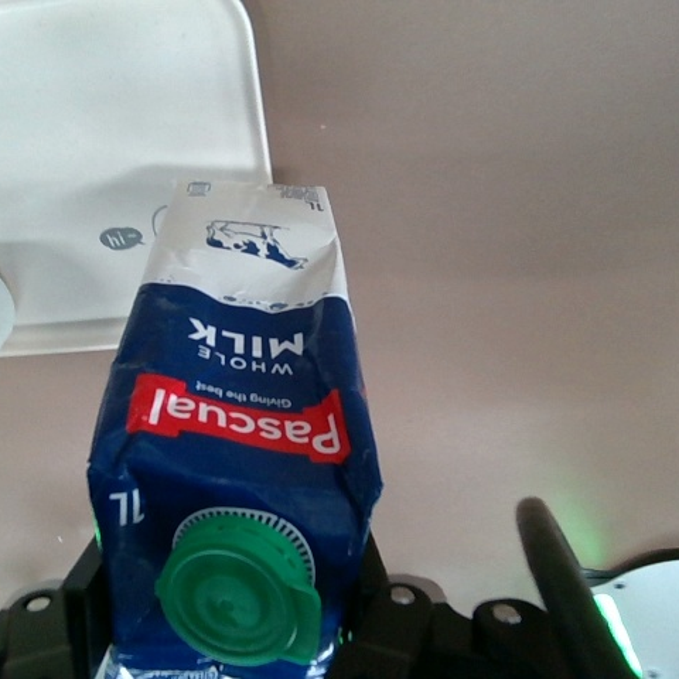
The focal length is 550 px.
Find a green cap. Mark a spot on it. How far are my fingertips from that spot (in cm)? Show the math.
Where the fingertips would meet: pixel (234, 541), depth: about 16.4 cm
Green cap: pixel (241, 600), depth: about 10.6 cm
Forward = object depth - fingertip depth = 10.6 - 16.4 = -5.8 cm
Right of the fingertips: about 0.5 cm
Down from the fingertips: about -1.0 cm
Straight-line distance = sqrt(forward^2 + right^2 + down^2) = sqrt((-5.8)^2 + 0.5^2 + (-1.0)^2) = 5.9 cm
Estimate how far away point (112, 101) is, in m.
0.30
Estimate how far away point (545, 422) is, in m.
0.43
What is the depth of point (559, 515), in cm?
50.6
